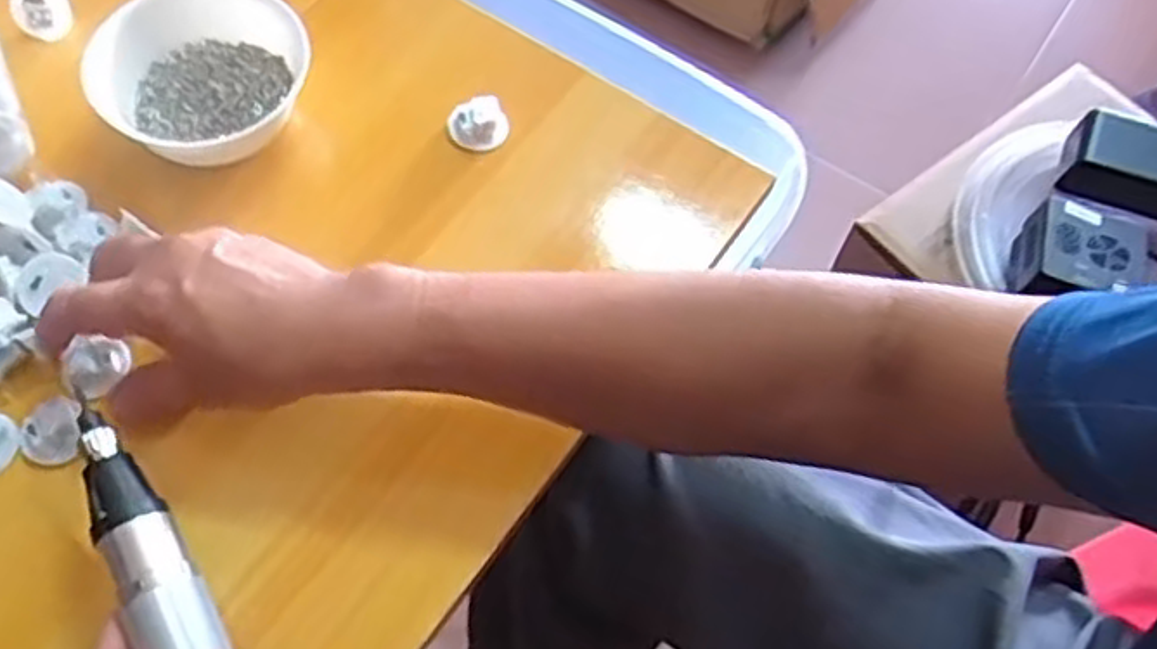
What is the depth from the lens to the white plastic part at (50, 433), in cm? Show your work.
Edge pixels: (55, 398), (54, 468)
True size parallel to the image plane ≈ 3.4 cm
Apparent size = √((55 − 54)² + (468 − 398)²) = 70 px
Focal length ≈ 1030 px
Distance = focal length × true size ÷ apparent size = 1030 × 3.4 ÷ 70 = 50.0 cm
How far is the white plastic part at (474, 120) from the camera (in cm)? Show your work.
Edge pixels: (445, 126), (510, 126)
True size parallel to the image plane ≈ 3.7 cm
Apparent size = 510 − 445 = 65 px
Distance = focal length × true size ÷ apparent size = 1030 × 3.7 ÷ 65 = 58.6 cm
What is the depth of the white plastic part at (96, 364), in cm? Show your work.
Edge pixels: (59, 365), (133, 365)
True size parallel to the image plane ≈ 3.6 cm
Apparent size = 133 − 59 = 74 px
Distance = focal length × true size ÷ apparent size = 1030 × 3.6 ÷ 74 = 50.1 cm
